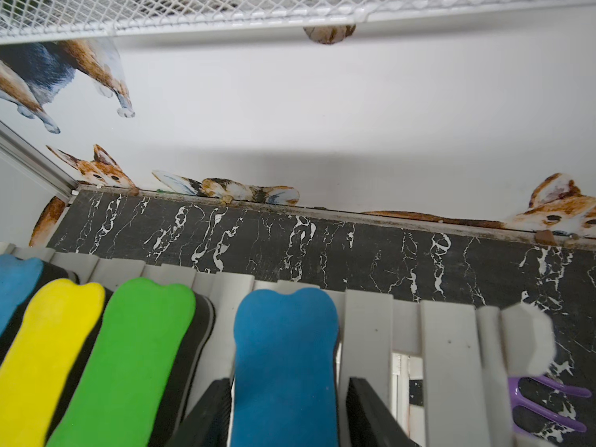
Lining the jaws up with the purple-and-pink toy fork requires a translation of 26 cm right and 20 cm down.
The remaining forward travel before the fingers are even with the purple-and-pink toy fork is 14 cm.
